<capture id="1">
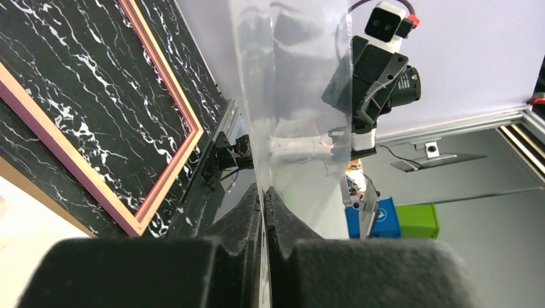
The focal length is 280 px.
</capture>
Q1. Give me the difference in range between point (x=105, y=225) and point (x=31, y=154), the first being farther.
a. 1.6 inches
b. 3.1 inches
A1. b

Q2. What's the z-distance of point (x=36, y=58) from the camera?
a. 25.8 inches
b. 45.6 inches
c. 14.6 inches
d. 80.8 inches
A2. c

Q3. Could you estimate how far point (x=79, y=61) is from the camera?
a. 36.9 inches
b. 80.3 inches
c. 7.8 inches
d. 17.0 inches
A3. d

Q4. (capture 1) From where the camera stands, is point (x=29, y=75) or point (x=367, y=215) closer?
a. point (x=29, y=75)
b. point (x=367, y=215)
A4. a

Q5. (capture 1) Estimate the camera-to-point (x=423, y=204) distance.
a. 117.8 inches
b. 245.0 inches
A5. a

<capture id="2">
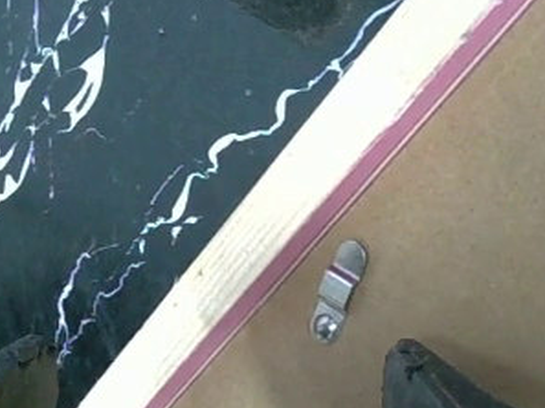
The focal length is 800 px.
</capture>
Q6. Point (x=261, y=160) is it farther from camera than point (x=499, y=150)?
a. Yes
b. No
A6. a

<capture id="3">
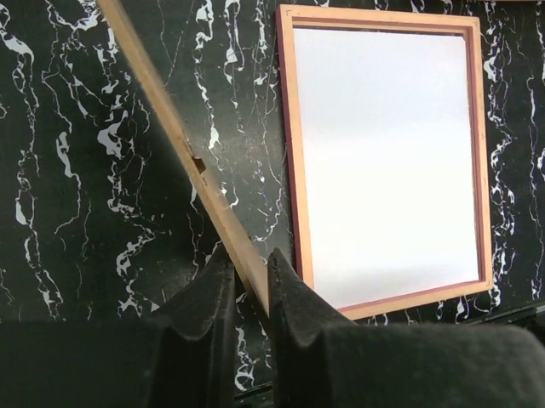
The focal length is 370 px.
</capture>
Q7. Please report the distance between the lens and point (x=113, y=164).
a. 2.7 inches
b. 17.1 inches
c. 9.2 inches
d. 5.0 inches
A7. b

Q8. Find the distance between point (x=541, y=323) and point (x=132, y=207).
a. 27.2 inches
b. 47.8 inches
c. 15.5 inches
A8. a

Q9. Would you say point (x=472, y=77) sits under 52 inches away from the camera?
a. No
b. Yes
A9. b

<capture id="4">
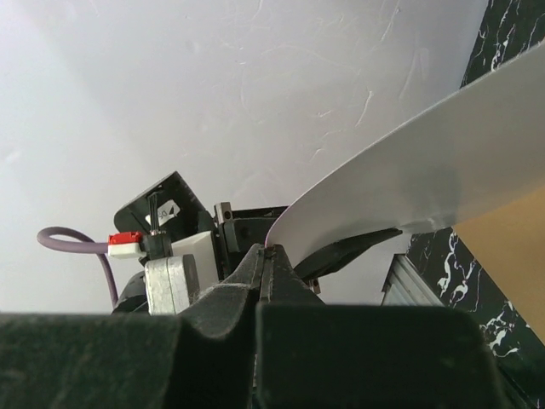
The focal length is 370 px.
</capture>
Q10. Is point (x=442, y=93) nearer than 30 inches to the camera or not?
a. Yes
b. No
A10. a

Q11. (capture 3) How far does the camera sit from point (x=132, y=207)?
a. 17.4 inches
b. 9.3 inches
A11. a

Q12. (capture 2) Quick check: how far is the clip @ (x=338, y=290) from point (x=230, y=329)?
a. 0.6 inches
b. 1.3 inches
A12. b

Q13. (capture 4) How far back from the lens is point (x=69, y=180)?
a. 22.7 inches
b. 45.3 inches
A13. a

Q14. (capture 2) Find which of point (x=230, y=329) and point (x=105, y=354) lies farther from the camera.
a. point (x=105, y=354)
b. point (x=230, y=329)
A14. a

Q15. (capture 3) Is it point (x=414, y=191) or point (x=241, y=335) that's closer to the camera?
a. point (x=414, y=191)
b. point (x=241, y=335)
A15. b

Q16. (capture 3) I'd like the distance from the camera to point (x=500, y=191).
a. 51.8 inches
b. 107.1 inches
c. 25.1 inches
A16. c

